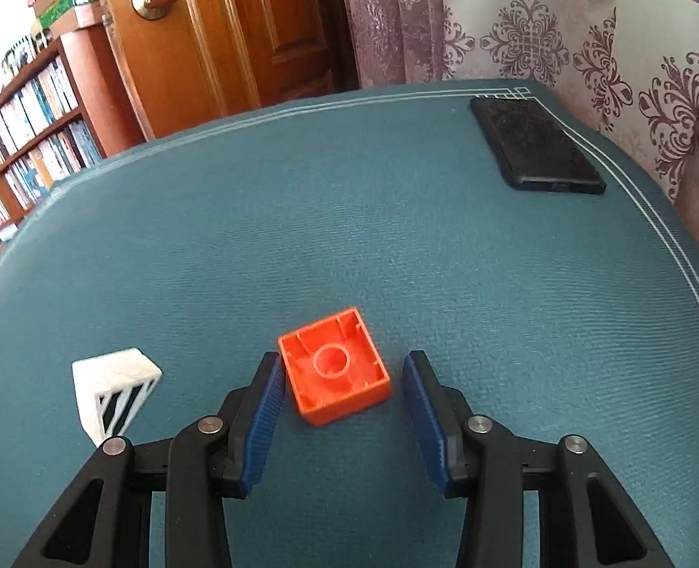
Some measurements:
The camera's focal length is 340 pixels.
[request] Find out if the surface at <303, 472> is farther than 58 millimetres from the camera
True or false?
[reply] True
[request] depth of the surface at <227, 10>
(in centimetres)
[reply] Approximately 40.1 centimetres
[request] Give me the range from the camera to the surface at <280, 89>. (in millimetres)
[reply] Approximately 580 millimetres
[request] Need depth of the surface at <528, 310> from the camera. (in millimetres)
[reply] Approximately 137 millimetres
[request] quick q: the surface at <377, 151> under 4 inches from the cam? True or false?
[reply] False
